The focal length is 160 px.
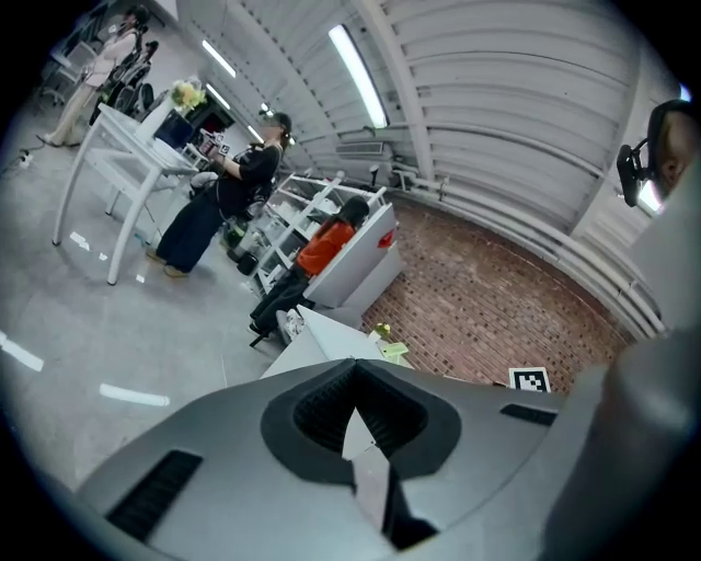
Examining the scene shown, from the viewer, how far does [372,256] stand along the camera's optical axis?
134.4 cm

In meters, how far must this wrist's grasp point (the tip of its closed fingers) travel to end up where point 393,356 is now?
1.035

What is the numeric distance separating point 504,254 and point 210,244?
3823mm

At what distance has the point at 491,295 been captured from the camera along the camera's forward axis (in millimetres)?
1447

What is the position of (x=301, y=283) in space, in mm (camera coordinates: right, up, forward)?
(-436, -52, 1351)

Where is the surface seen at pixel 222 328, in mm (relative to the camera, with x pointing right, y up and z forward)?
(-1040, -407, 1087)

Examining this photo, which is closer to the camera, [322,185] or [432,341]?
[432,341]

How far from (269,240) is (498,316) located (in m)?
3.189

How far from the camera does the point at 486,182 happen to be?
156.9 centimetres

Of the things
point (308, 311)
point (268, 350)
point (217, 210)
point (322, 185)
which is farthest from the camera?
point (322, 185)

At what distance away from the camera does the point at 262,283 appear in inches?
81.77

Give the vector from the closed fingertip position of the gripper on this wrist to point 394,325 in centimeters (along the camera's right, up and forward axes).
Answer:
(44.6, -48.9, 165.5)

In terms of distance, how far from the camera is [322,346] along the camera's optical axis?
0.522 meters

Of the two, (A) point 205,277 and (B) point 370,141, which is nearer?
(A) point 205,277

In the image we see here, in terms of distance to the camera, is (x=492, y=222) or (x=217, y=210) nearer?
(x=217, y=210)

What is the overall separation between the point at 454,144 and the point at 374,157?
1.278 metres

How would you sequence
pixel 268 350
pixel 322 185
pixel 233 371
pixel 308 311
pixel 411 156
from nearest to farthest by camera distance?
pixel 308 311 < pixel 233 371 < pixel 268 350 < pixel 411 156 < pixel 322 185

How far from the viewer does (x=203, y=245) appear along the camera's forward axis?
1.060 metres

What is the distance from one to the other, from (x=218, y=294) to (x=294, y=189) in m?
3.137

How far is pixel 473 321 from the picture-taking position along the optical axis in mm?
1433

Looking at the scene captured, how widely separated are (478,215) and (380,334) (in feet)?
6.020

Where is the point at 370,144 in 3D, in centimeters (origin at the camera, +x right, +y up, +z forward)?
(26.2, 207.3, 216.7)

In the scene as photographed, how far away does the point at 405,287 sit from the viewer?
190.3cm

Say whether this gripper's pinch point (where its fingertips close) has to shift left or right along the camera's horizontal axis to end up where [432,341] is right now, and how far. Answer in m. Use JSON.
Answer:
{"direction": "right", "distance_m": 0.788}

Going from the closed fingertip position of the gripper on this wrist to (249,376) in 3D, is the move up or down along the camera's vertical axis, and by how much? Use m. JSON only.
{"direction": "down", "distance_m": 0.633}

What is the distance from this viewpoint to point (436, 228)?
2.056 m

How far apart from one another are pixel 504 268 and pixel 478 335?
820 millimetres
